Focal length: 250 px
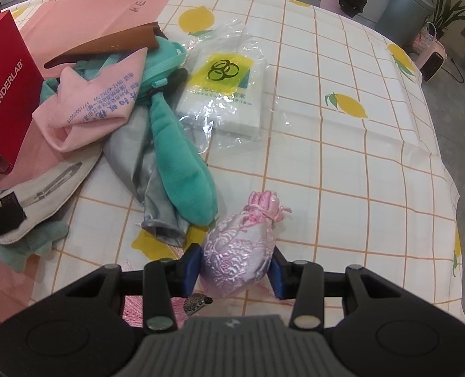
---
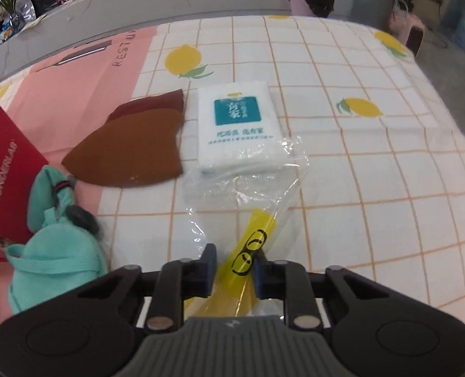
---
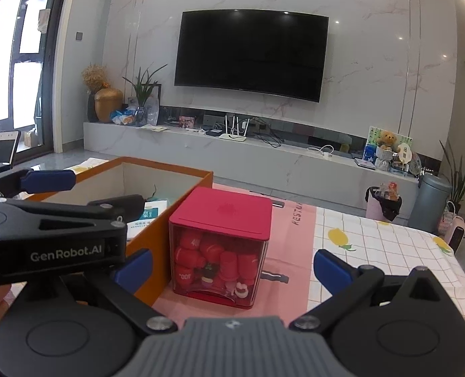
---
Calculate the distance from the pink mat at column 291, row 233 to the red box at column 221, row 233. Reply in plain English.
It comes to 26.1 cm.

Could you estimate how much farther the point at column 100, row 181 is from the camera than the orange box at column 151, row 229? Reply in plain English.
It's 16.1 cm farther away.

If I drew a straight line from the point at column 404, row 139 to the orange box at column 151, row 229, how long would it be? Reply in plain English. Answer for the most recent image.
Approximately 193.9 cm.

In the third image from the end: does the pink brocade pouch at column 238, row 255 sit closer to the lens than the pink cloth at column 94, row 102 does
yes

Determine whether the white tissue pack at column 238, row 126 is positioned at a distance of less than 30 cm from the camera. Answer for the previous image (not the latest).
yes

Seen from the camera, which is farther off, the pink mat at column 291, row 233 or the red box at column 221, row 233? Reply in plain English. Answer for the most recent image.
The pink mat, it's more distant.

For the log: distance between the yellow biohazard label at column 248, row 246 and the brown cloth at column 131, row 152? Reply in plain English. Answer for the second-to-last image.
About 13.0 cm apart.

